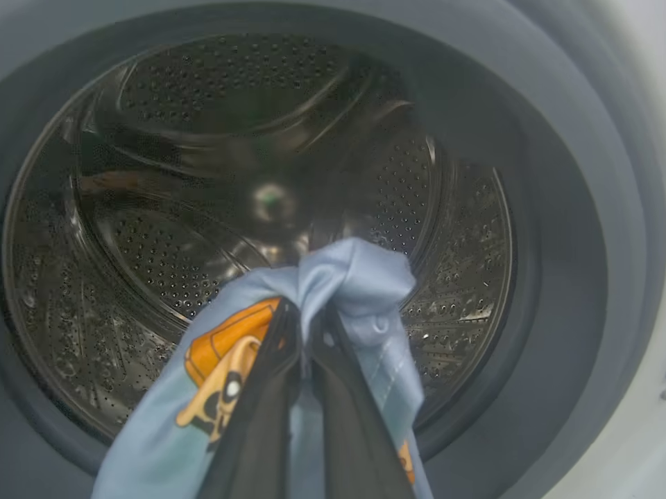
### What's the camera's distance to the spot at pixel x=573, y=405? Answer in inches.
6.2

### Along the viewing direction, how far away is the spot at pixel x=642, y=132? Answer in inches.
4.0

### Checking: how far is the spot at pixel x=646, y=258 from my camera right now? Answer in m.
0.126

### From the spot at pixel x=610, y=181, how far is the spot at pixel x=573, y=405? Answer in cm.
10.6

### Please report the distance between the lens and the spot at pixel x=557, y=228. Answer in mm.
139

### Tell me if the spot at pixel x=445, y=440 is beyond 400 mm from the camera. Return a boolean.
false

